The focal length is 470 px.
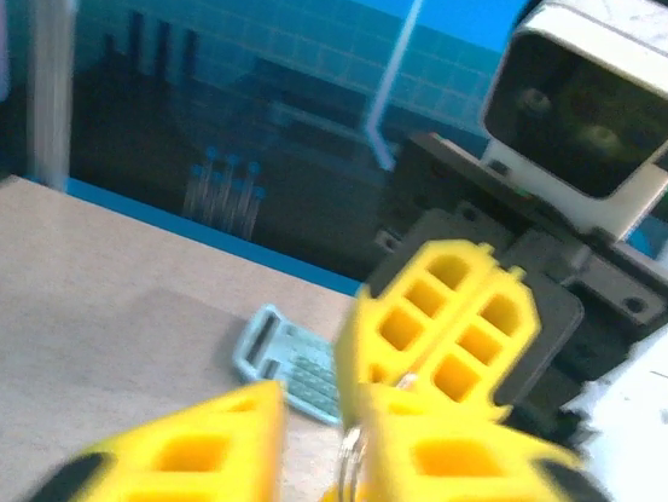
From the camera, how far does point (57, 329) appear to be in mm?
527

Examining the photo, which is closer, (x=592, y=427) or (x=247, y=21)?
(x=592, y=427)

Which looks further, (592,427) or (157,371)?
(157,371)

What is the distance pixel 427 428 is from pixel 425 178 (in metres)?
0.111

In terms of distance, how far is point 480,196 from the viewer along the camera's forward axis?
6.21 inches

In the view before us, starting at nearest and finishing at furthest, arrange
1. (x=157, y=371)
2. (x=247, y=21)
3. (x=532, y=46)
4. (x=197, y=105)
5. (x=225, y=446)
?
(x=225, y=446)
(x=532, y=46)
(x=157, y=371)
(x=247, y=21)
(x=197, y=105)

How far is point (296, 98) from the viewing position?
27.12 inches

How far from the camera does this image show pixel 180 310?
24.36 inches

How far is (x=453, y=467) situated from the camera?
0.242ft

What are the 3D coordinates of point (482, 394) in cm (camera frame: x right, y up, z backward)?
(3.9, -3.8, -12.7)

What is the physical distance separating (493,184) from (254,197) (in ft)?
2.138

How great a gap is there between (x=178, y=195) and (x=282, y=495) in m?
0.523

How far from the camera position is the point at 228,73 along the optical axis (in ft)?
2.242

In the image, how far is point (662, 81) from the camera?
0.098 meters

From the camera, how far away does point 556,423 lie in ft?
1.494

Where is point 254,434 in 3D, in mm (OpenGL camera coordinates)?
(-12, -28, -72)

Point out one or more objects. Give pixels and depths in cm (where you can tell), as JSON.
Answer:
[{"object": "ring", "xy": [349, 477]}, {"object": "pale blue calculator", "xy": [290, 364], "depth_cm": 57.1}]

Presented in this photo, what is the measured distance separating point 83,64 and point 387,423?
810 mm
